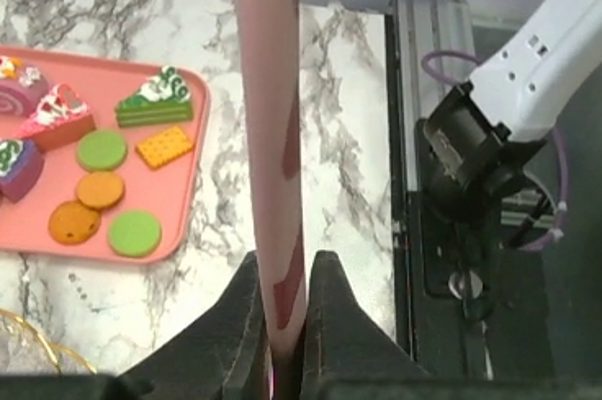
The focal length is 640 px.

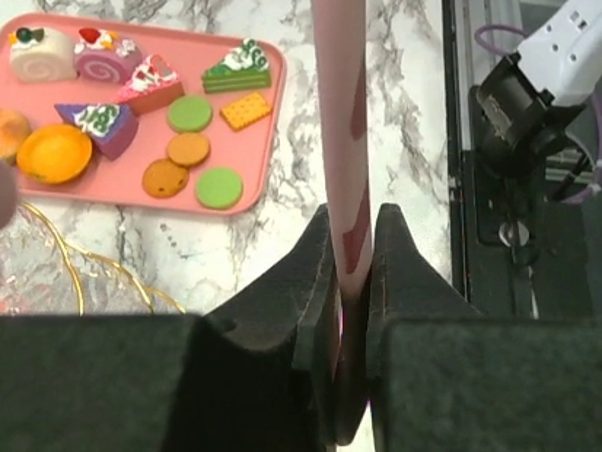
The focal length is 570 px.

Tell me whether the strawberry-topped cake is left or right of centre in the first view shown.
Left.

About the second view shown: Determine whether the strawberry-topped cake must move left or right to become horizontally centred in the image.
Right.

